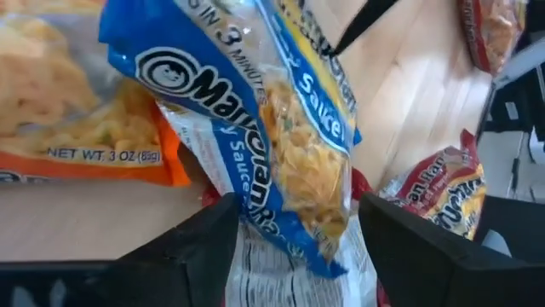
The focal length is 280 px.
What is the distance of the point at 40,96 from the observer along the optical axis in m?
0.07

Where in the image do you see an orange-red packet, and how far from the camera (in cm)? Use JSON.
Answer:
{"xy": [77, 111], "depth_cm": 8.1}

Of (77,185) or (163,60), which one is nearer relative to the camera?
(163,60)

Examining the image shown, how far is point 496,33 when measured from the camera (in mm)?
289

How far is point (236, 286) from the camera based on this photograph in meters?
0.12

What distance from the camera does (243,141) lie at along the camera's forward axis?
105 millimetres

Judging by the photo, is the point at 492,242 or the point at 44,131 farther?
the point at 492,242

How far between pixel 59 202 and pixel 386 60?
0.23 meters

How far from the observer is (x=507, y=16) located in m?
0.28

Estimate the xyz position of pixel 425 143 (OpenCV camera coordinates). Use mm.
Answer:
(144, -12, 264)

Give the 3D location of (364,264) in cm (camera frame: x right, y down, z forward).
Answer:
(4.7, 5.6, 14.2)

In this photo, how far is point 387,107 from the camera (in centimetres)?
22.2

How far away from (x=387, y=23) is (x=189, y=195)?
0.654 feet

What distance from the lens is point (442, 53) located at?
0.908 feet

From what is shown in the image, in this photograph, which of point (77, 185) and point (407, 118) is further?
point (407, 118)

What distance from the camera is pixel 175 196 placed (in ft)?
0.41

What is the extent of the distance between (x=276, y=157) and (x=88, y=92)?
0.06m

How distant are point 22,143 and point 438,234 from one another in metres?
0.12
